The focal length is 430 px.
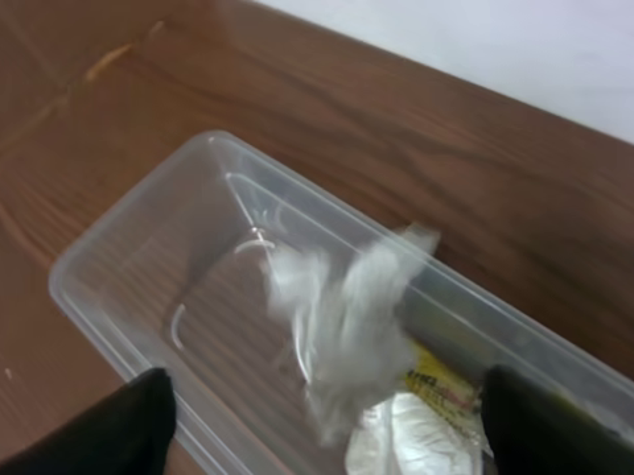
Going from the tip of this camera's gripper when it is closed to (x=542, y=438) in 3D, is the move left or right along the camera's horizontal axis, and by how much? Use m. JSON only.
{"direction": "right", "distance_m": 0.037}

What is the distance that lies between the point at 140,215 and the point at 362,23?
0.30 m

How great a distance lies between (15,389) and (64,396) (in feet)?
0.13

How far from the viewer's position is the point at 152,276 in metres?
0.29

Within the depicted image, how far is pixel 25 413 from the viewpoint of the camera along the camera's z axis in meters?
0.29

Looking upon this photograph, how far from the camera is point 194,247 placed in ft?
1.00

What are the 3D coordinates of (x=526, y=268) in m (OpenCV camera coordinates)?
(0.147, 0.022, 0.298)

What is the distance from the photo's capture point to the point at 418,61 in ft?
1.34

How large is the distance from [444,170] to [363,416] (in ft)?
0.66

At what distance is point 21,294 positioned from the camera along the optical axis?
1.121 feet

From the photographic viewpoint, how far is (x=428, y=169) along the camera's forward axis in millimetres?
349

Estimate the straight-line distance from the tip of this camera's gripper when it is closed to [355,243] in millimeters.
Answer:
155

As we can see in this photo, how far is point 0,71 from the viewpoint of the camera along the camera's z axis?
40.9cm

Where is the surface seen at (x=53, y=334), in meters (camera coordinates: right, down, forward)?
(-0.197, 0.073, 0.321)

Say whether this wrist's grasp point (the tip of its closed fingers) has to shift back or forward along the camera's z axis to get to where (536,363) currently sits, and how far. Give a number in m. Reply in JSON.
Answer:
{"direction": "forward", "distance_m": 0.101}

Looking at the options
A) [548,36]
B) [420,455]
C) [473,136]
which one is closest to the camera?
[420,455]

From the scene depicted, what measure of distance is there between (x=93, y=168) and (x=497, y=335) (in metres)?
0.37

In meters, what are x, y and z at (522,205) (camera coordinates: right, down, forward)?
(0.156, -0.025, 0.322)

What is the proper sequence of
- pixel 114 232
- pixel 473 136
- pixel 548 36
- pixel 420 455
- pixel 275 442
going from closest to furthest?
pixel 420 455 < pixel 114 232 < pixel 275 442 < pixel 548 36 < pixel 473 136

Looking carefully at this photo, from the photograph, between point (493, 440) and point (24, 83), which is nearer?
point (493, 440)

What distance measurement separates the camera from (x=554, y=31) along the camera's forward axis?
0.31 meters

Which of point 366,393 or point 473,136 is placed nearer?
point 366,393

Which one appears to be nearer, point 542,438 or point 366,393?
point 542,438

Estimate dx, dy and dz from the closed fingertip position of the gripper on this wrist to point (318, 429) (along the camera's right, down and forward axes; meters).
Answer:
(0.000, 0.084, 0.168)

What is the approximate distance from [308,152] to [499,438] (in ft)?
1.03

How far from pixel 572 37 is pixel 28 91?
1.614 feet

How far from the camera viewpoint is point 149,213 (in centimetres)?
25.8
